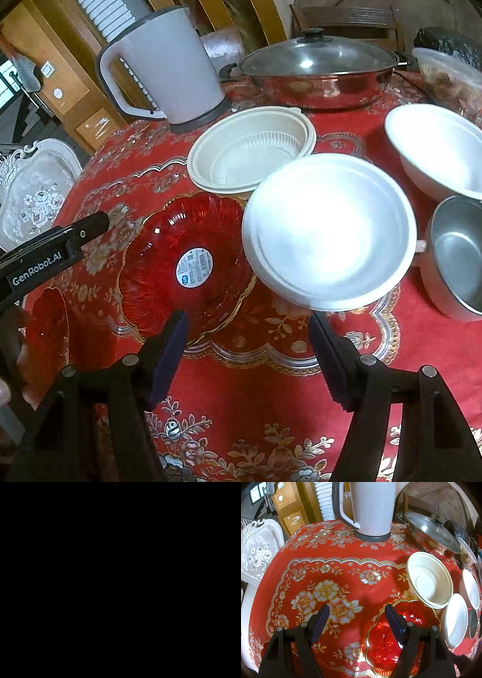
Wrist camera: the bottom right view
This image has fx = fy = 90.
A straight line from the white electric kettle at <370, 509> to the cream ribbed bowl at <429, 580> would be 25.5cm long.
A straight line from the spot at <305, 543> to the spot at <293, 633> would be 36.1cm long.
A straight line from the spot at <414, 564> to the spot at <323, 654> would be 29.5cm long.
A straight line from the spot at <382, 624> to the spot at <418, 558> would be 18.2cm long.
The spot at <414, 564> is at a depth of 20.2cm.
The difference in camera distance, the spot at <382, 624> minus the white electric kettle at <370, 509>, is -4.9cm.
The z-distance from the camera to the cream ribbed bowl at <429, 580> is 20.1cm.
